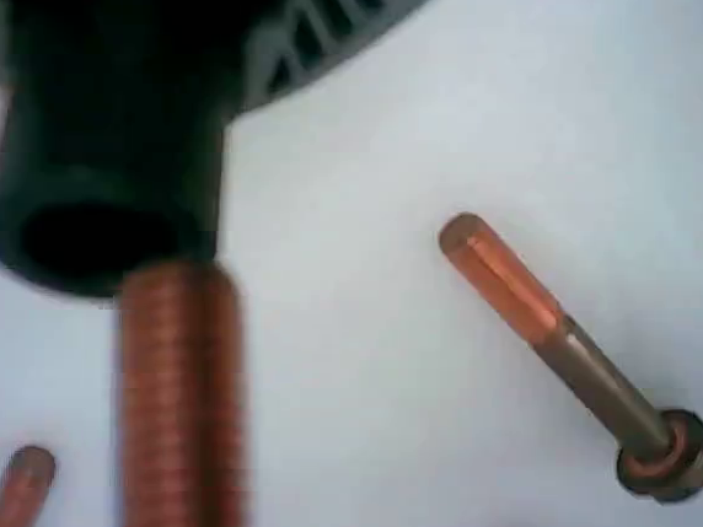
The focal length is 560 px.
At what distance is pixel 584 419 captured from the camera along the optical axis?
0.211 meters

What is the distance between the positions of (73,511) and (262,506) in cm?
6.3

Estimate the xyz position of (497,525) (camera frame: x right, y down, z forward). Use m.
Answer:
(0.049, 0.088, 0.191)

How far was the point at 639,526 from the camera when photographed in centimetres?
19.7

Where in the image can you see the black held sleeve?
(92,209)

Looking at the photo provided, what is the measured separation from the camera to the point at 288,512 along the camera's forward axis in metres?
0.192

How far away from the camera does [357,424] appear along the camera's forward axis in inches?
8.08

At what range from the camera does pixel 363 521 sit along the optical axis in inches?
7.60

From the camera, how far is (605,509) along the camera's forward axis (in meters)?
0.199

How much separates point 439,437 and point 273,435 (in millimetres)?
60

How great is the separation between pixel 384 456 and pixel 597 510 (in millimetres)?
76

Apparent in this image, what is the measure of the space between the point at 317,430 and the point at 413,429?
0.035 m

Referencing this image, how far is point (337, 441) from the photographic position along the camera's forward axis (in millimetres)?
203

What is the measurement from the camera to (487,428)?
0.208 meters

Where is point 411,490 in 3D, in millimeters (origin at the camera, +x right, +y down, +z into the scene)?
(21, 80, 198)
